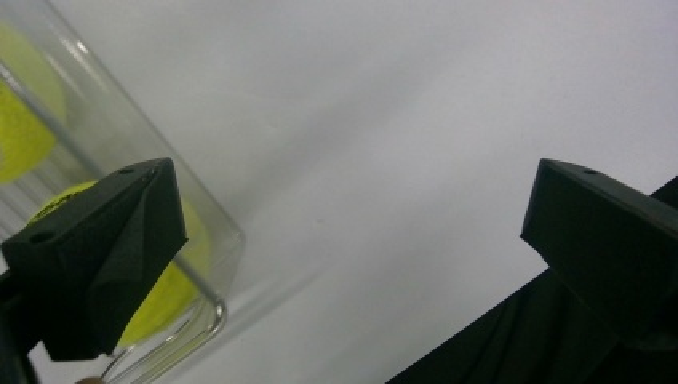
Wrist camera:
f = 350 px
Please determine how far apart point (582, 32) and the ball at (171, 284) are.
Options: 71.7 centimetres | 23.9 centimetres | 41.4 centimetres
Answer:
23.9 centimetres
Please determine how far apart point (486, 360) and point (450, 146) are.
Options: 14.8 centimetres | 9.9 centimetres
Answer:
14.8 centimetres
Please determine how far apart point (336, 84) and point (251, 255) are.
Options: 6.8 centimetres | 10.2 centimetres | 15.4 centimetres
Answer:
10.2 centimetres
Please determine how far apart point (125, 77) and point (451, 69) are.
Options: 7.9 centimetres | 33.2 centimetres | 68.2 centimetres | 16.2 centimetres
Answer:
16.2 centimetres
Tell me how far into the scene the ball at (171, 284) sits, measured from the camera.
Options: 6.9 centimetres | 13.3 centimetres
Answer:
13.3 centimetres
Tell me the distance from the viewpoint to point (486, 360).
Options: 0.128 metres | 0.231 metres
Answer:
0.231 metres
